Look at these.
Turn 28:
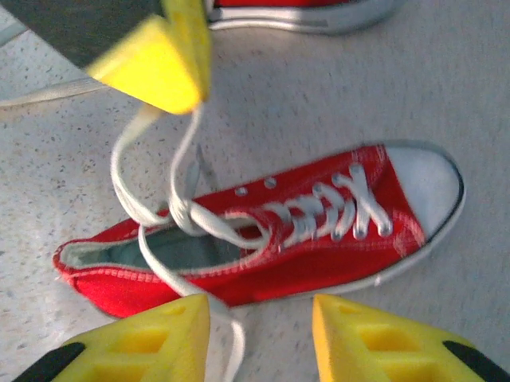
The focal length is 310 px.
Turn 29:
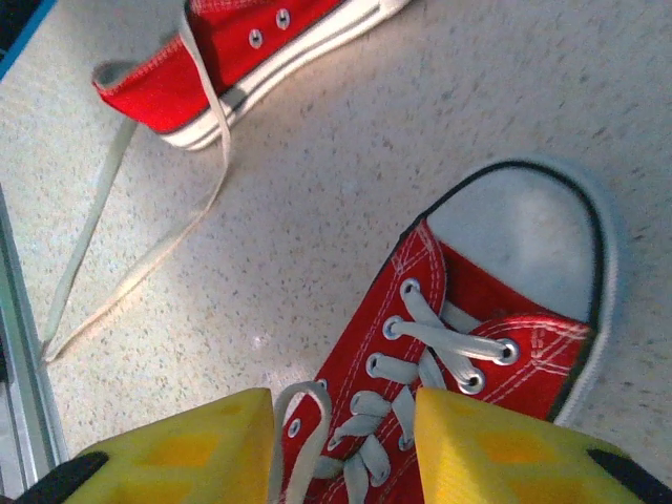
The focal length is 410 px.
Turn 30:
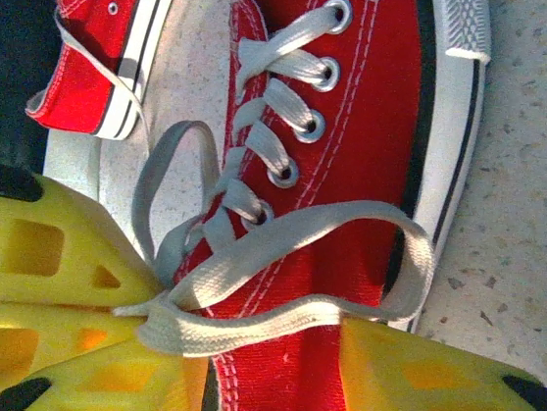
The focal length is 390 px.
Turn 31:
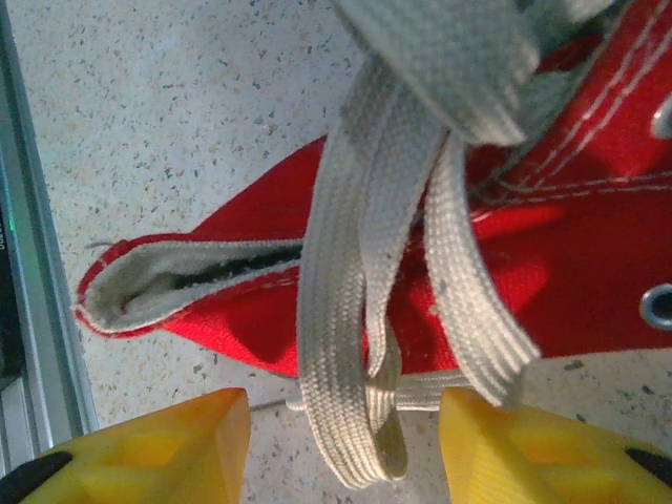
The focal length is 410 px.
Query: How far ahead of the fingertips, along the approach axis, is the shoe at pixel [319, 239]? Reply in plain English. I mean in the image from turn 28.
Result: Ignoring sideways offset, the shoe at pixel [319, 239] is ahead of the fingertips along the tool axis by 8.3 centimetres.
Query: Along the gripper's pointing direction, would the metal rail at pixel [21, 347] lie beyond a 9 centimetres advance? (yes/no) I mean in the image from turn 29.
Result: Yes
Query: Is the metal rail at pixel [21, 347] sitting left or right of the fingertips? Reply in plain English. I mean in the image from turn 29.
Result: The lateral correction needed for the metal rail at pixel [21, 347] is to the left.
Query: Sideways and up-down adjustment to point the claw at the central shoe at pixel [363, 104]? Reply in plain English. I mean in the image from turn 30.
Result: Aiming the tool tip at the central shoe at pixel [363, 104] without moving forward requires 2.5 centimetres to the right and 4.8 centimetres up.
